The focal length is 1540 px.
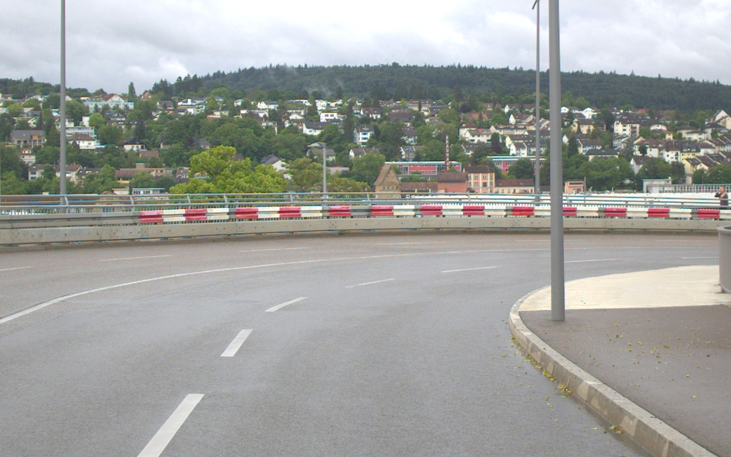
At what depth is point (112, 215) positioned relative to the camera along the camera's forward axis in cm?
3836

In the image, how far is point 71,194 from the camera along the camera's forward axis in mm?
37152

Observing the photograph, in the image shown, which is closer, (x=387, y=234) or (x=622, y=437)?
(x=622, y=437)

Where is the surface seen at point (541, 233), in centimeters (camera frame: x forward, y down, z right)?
(5129, 18, 584)

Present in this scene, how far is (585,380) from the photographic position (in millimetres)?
12599

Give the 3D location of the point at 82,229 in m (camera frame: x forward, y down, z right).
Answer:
(37.23, 0.02, -6.87)

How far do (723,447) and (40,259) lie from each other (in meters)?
24.2

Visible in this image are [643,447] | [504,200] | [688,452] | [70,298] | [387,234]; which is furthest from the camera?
[504,200]

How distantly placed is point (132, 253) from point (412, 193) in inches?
617

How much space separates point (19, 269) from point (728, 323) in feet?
48.9

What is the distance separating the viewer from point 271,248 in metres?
39.1

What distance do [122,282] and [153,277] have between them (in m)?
1.55

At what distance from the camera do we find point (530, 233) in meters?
51.0

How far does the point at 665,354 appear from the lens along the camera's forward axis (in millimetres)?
14356

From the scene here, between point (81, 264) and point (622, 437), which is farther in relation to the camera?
point (81, 264)

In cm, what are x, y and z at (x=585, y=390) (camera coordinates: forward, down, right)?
(1280, 134, 182)

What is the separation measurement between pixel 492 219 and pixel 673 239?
5972 mm

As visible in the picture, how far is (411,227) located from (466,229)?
2350 millimetres

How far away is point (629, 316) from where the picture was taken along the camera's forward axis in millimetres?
19486

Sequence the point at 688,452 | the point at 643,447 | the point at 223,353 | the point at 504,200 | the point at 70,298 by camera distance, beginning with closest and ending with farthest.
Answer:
the point at 688,452 → the point at 643,447 → the point at 223,353 → the point at 70,298 → the point at 504,200

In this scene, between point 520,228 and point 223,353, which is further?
point 520,228

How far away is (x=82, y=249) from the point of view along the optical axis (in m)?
35.7

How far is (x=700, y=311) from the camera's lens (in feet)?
64.8
